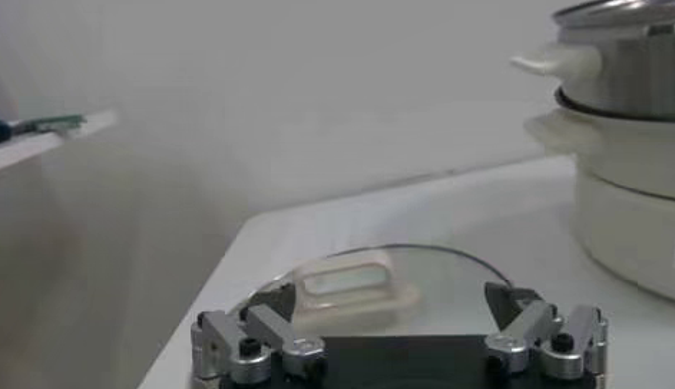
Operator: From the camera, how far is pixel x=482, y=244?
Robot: The camera is 19.7 inches from pixel x=482, y=244.
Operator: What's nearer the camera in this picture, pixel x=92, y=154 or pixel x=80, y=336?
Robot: The closer one is pixel x=92, y=154.
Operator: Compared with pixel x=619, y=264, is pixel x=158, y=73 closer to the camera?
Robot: Nope
